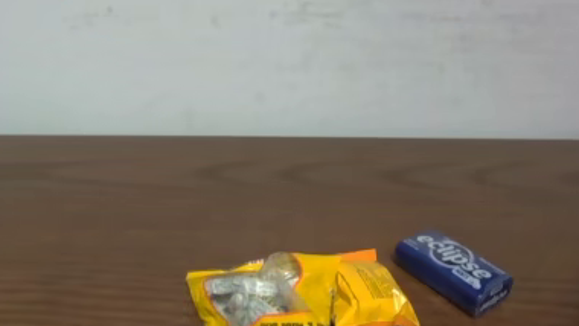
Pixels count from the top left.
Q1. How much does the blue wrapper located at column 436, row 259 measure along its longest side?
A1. 7.6 centimeters.

